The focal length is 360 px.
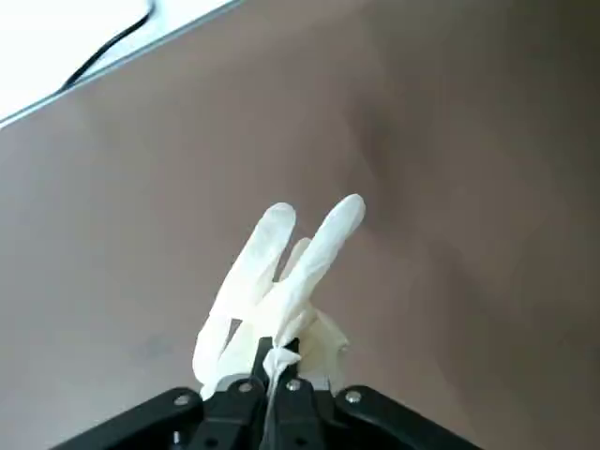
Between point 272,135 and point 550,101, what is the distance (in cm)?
29.4

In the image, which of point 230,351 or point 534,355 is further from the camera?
point 534,355

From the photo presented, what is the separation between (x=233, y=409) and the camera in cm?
9.6

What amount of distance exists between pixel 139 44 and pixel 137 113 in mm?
71

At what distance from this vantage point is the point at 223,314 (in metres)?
0.161

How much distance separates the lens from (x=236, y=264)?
174mm

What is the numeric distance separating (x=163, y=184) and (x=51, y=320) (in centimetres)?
17.0

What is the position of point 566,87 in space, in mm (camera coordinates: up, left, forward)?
(146, -279, 378)

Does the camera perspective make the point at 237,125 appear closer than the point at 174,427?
No

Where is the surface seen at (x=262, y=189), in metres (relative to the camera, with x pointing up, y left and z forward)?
(0.036, 0.038, 0.360)

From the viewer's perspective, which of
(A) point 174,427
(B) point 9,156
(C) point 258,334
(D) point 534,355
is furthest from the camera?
(D) point 534,355

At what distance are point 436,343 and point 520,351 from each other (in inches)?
3.60

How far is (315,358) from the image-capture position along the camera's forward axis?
0.468ft

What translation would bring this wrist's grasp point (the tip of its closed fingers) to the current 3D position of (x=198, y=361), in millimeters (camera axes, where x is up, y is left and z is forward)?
(-4, 36, 1)

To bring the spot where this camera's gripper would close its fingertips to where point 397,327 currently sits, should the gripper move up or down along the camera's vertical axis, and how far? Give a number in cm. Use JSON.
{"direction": "down", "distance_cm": 4.8}

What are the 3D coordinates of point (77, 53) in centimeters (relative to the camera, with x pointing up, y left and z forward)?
(17.1, 22.2, 35.6)

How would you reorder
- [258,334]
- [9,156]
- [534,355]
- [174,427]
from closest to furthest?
[174,427], [258,334], [9,156], [534,355]

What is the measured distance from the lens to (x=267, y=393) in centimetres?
11.4

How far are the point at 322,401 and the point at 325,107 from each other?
31.1 cm

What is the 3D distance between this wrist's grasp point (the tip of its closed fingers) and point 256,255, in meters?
0.047

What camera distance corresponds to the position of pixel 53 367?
1.143 feet

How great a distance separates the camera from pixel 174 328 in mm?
355

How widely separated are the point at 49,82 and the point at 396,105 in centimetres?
34.6

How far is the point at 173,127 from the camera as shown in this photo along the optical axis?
35.5cm

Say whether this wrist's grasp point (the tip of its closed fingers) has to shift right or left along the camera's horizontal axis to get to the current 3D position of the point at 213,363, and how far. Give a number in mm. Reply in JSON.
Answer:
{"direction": "left", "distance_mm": 29}

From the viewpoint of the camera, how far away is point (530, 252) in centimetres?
37.6
